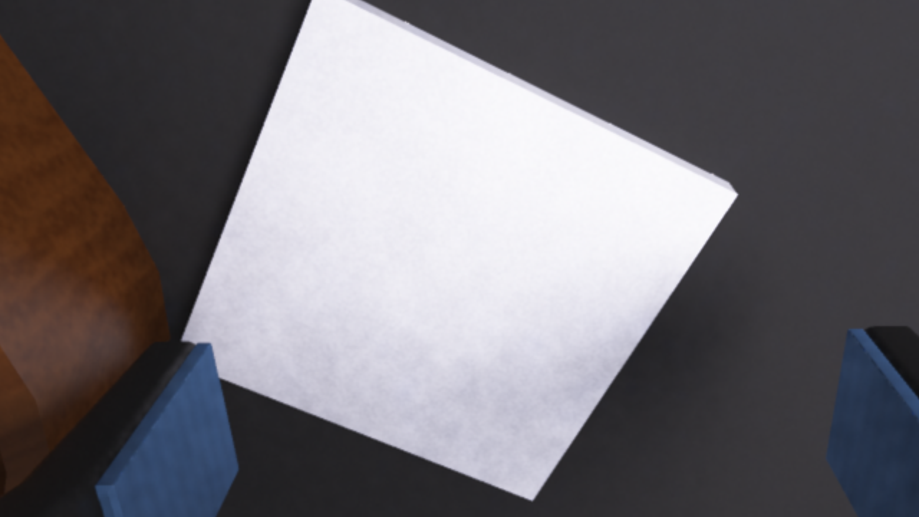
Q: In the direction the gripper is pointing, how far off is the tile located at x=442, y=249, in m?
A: The tile located at x=442, y=249: 0.029 m.
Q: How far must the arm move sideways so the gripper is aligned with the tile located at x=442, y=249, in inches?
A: Probably 0.5 in left.
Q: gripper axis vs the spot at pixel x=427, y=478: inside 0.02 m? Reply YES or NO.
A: NO
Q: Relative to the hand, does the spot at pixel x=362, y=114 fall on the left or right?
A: Should be left.
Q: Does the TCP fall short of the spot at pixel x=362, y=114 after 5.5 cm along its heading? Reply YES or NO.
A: NO
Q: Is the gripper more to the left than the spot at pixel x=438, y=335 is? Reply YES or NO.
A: NO
